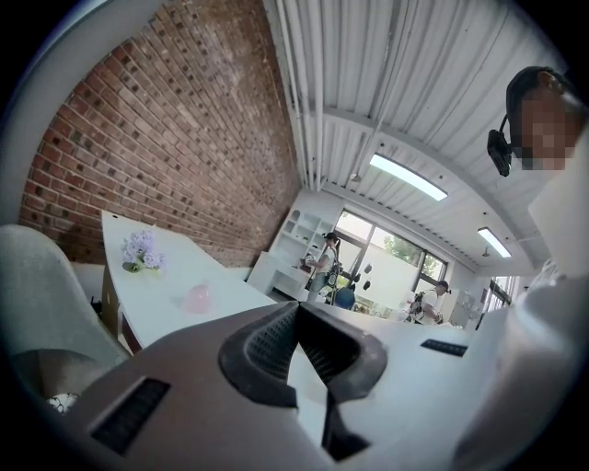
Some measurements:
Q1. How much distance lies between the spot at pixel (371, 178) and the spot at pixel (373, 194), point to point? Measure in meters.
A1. approx 0.56 m

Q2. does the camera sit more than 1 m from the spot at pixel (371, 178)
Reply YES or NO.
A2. YES

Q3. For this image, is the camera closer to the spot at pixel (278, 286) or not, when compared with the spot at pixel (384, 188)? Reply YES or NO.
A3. NO

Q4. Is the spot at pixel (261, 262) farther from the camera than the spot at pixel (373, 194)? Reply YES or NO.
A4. NO

